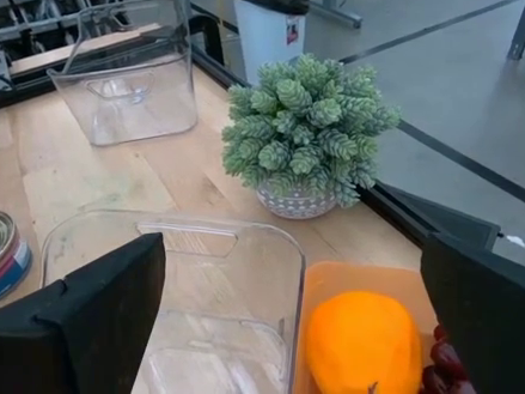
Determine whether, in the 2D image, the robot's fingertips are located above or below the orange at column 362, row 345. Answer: above
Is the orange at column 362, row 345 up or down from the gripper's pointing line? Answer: down
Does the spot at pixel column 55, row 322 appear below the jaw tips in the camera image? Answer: yes
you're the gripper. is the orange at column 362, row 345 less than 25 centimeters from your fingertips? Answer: yes
